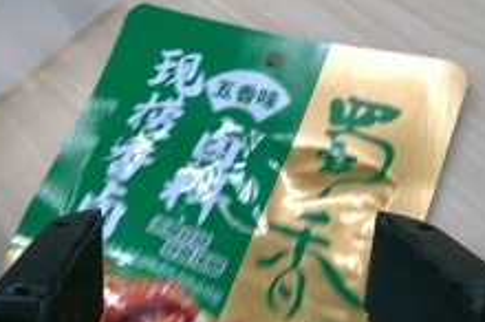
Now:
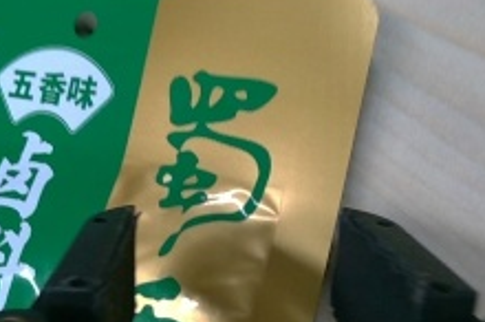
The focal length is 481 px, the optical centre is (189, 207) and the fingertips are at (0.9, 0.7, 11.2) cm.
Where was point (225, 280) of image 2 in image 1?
[359, 219]
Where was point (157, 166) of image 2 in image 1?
[317, 147]
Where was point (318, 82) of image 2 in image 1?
[425, 109]
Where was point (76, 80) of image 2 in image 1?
[264, 91]
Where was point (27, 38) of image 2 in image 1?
[231, 62]
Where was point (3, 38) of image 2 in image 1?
[213, 59]
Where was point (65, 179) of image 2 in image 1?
[251, 149]
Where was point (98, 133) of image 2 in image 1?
[276, 124]
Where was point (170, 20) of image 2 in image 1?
[335, 66]
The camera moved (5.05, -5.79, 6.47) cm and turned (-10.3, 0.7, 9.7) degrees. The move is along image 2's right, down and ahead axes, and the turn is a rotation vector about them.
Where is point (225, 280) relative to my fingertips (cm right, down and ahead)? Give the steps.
Match in image 1: (359, 219)
Lens distortion: small
With the camera's turn undone = (359, 219) rotated by (10.3, -0.7, -9.7) degrees = (347, 104)
Parallax in y = 104 − 280 = -176 px
Pixels from centre = 104 − 207 = -103 px
Depth = (focal length × move down − pixels from centre × move ahead) / parallax = (481 × (-5.79) − (-103) × 6.47) / (-176) = (-2784.99 − (-666.41)) / (-176) = -2118.58 / (-176) = 12.0 cm
Right of the camera = (x − centre x) × depth / focal length = (225 − 189) × 12.0 / 481 = 0.9 cm
Down from the camera = (y − centre y) × depth / focal length = (280 − 207) × 12.0 / 481 = 1.8 cm
From the fingertips = (right, down, depth) − fingertips = (0.9, 1.8, 12.0) − (0.9, 0.7, 11.2) = (0.0, 1.1, 0.8) cm
Is that point where the fingertips would close? maybe
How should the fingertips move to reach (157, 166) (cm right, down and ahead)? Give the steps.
Match in image 1: (317, 147)
Lens distortion: small
With the camera's turn undone = (317, 147) rotated by (10.3, -0.7, -9.7) degrees = (296, 35)
Parallax in x = 296 − 157 = 139 px
Pixels from centre = 296 − 189 = 107 px
Depth = (focal length × move right − pixels from centre × move ahead) / parallax = (481 × 5.05 − 107 × 6.47) / 139 = (2429.05 − 692.29) / 139 = 1736.76 / 139 = 12.5 cm
Right of the camera = (x − centre x) × depth / focal length = (157 − 189) × 12.5 / 481 = -0.8 cm
Down from the camera = (y − centre y) × depth / focal length = (166 − 207) × 12.5 / 481 = -1.1 cm
From the fingertips = (right, down, depth) − fingertips = (-0.8, -1.1, 12.5) − (0.9, 0.7, 11.2) = (-1.7, -1.8, 1.3) cm
Is that point where the fingertips would close? no
